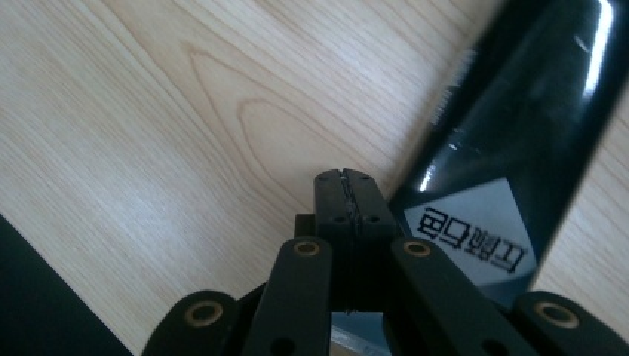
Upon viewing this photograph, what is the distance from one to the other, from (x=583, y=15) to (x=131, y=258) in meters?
0.162

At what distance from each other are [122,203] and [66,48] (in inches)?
2.56

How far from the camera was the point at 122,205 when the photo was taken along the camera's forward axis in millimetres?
125

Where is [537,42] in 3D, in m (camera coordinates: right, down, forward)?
(0.056, -0.034, 0.080)

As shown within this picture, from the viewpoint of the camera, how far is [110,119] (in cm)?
12.4

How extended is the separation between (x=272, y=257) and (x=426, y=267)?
0.227 ft

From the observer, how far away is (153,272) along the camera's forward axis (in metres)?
0.125

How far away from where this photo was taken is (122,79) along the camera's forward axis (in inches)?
4.87

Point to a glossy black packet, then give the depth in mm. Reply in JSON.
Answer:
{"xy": [503, 140], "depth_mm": 84}

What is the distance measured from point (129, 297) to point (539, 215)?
14.4cm

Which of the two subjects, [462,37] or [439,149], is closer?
[439,149]

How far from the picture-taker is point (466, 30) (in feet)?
0.371

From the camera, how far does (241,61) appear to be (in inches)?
4.71

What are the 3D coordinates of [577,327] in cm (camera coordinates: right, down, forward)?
(4.2, 2.4, 5.1)

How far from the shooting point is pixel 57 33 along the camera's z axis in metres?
0.125

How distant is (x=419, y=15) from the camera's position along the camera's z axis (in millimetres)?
114

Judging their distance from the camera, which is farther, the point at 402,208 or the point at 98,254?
the point at 98,254

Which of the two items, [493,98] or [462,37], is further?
[462,37]
